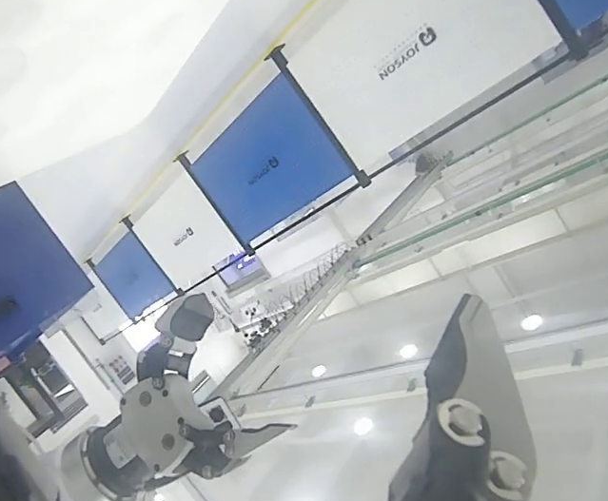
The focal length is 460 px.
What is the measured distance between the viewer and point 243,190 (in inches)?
164.90

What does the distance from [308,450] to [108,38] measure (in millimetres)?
6658

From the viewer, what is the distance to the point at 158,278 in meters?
5.336

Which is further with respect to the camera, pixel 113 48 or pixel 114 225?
pixel 114 225

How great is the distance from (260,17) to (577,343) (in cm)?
397.4

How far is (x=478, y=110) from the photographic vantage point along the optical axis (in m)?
3.033

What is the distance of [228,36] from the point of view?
259.3cm

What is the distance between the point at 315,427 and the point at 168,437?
6606 millimetres

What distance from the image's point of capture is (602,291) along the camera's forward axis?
15.313 ft

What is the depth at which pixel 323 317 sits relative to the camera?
7.400 metres

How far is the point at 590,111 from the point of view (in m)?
4.922

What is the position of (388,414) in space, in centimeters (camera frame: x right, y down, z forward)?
(108.5, 211.6, 599.0)

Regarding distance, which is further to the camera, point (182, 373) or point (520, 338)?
point (520, 338)

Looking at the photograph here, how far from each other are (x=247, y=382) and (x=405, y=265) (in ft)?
10.351

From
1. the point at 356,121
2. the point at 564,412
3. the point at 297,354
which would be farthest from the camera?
the point at 297,354

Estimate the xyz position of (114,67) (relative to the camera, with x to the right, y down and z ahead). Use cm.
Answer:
(-23.1, -22.6, 54.0)

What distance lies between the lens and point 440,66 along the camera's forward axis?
299.8 centimetres

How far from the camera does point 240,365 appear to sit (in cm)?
746.8

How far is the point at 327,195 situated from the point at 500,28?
1.590m

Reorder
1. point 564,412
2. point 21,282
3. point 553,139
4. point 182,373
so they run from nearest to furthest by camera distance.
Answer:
point 182,373 → point 21,282 → point 564,412 → point 553,139

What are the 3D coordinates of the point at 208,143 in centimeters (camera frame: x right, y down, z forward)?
(-86.5, -98.5, 415.7)

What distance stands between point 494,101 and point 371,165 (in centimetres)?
88.6

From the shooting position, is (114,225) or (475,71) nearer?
(475,71)
